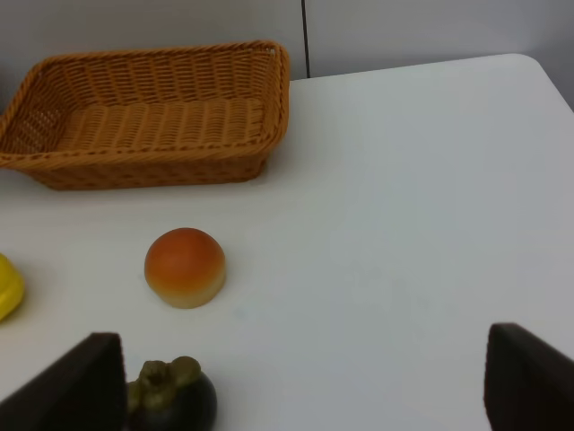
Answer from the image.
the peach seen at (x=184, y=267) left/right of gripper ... Left.
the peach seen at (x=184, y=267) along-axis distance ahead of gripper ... 11.1 inches.
